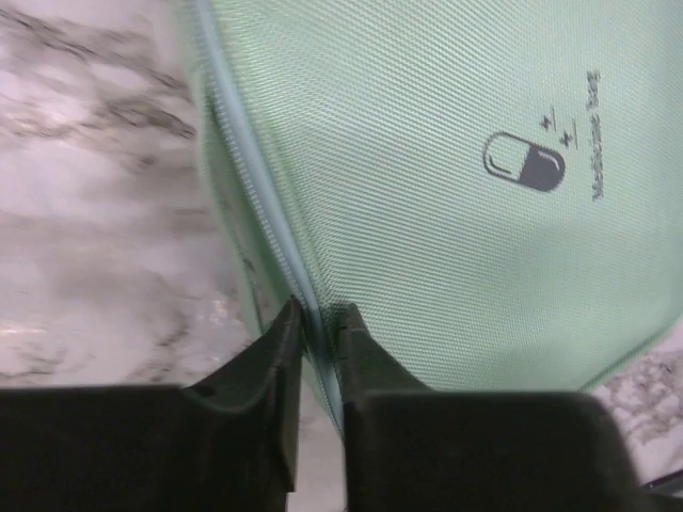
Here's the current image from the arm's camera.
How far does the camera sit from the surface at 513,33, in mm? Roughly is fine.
approximately 140 millimetres
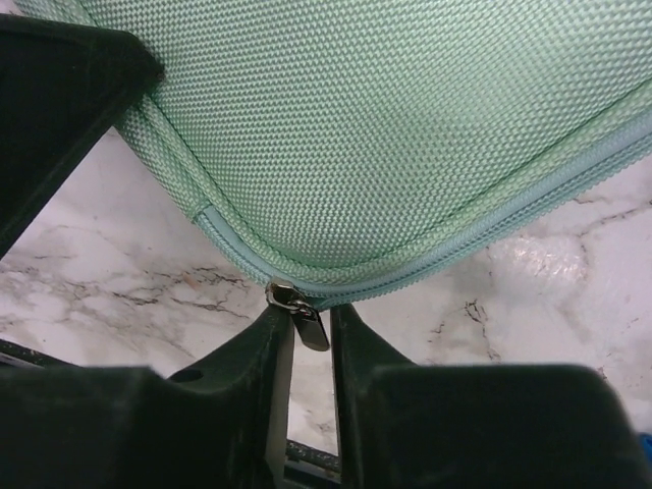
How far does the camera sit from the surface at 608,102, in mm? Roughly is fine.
approximately 98 millimetres
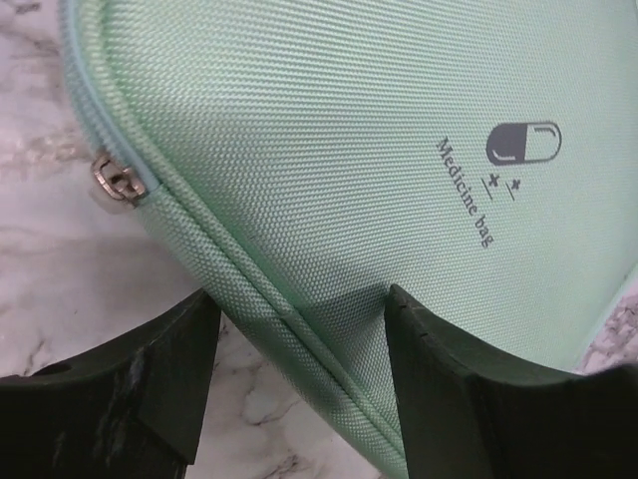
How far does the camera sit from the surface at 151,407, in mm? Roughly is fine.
approximately 85 millimetres
